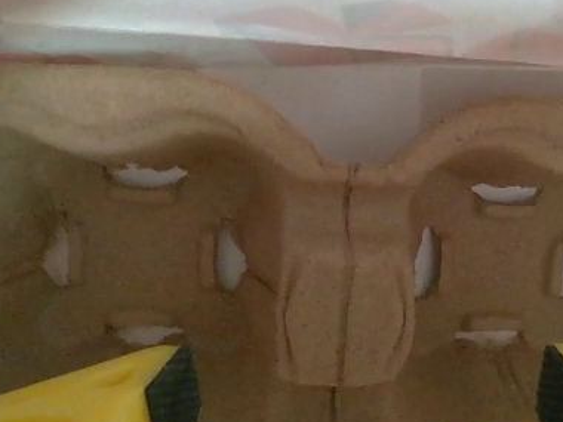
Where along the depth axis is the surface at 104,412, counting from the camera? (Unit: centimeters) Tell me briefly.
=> The surface at 104,412 lies at roughly 7.5 centimetres from the camera.
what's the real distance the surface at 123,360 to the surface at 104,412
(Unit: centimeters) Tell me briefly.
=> Straight-line distance, the surface at 123,360 to the surface at 104,412: 1.6 centimetres.
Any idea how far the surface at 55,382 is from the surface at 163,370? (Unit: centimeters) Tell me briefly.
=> The surface at 55,382 and the surface at 163,370 are 1.4 centimetres apart.
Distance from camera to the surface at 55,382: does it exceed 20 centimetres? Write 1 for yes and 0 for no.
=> 0
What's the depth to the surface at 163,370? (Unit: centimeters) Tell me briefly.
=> The distance between the lens and the surface at 163,370 is 8.7 centimetres.
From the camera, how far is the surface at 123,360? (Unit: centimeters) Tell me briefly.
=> The z-distance from the camera to the surface at 123,360 is 9.1 centimetres.
